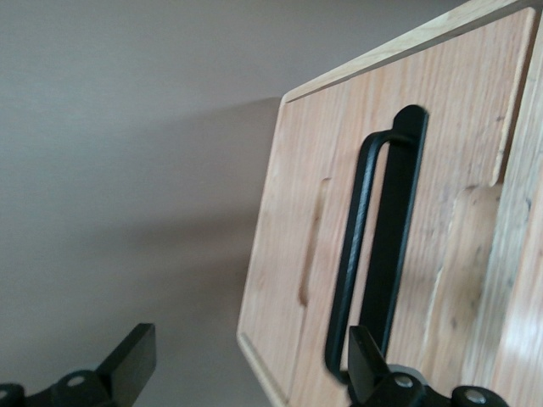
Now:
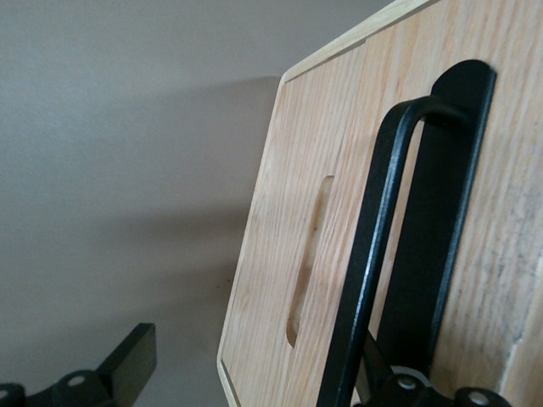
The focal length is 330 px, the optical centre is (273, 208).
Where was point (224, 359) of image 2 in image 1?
[245, 331]
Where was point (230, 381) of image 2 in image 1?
[252, 347]
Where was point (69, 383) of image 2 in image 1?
on the gripper
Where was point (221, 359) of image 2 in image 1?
[242, 332]
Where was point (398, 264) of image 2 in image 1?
[374, 233]
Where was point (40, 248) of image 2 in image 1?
[95, 244]
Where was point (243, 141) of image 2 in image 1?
[253, 151]
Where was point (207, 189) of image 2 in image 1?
[225, 192]
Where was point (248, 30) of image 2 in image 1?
[253, 61]
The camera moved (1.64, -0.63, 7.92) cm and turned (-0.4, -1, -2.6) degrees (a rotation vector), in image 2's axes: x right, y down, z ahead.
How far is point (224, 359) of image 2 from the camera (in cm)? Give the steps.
In image 1: (245, 331)
Lens distortion: small
Corrected for the turn = (245, 331) rotated by (0.4, 1, 2.6) degrees = (245, 327)
Disparity in y = 327 − 359 = -32 px
Pixels from centre = 327 − 208 = 119 px
Depth = (focal length × move down − pixels from centre × move ahead) ÷ disparity = (330 × (-0.63) − 119 × 7.92) ÷ (-32) = (-207.9 − 942.48) ÷ (-32) = -1150.38 ÷ (-32) = 35.9 cm
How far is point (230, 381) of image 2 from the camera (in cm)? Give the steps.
In image 1: (252, 347)
Lens distortion: small
Corrected for the turn = (252, 347) rotated by (0.4, 1, 2.6) degrees = (252, 343)
Disparity in y = 343 − 381 = -38 px
Pixels from centre = 343 − 208 = 135 px
Depth = (focal length × move down − pixels from centre × move ahead) ÷ disparity = (330 × (-0.63) − 135 × 7.92) ÷ (-38) = (-207.9 − 1069.2) ÷ (-38) = -1277.1 ÷ (-38) = 33.6 cm
